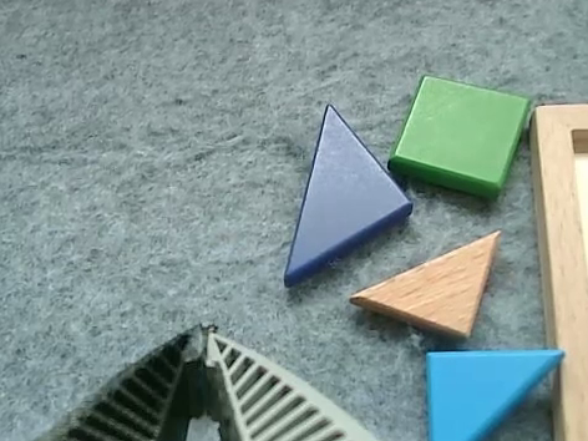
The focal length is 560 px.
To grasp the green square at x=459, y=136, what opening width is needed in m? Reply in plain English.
Roughly 0.033 m.
